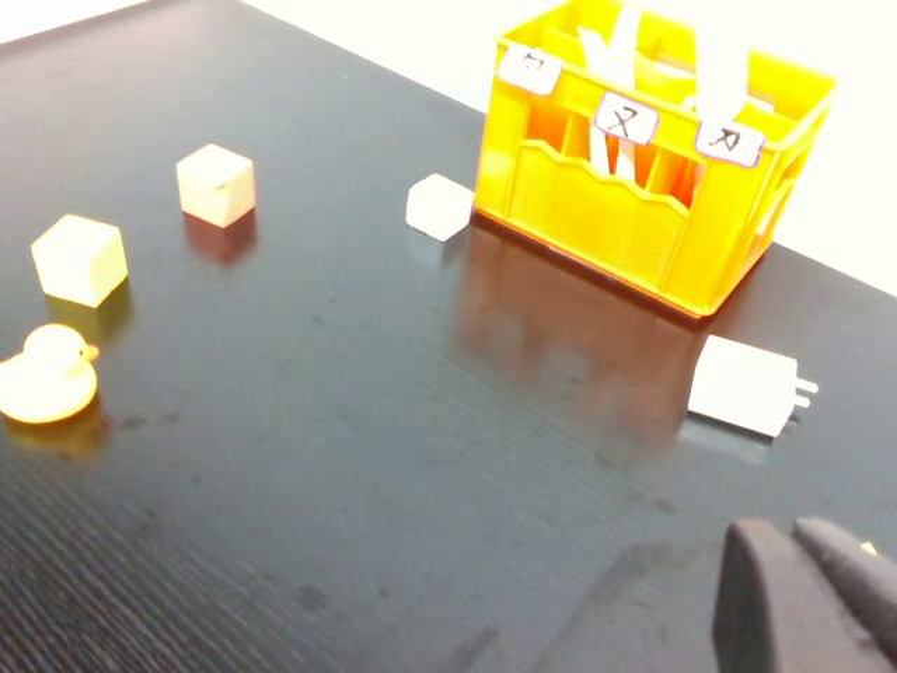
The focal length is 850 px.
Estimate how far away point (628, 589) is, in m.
0.415
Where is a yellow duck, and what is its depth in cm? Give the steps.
Position in the image: (48, 375)
Edge pixels: (49, 324), (49, 424)
Apparent span = 424 - 324 = 100 px
Actual span ≈ 5.1 cm
Depth = focal length × actual span / apparent span = 850 × 5.1 / 100 = 43.4 cm
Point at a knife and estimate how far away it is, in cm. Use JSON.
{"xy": [722, 56], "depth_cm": 50.8}
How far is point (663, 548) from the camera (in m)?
0.435
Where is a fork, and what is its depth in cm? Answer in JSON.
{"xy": [613, 42], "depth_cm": 55.9}
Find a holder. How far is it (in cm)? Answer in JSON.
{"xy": [617, 211], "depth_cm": 56.0}
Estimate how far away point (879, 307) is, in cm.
61.5
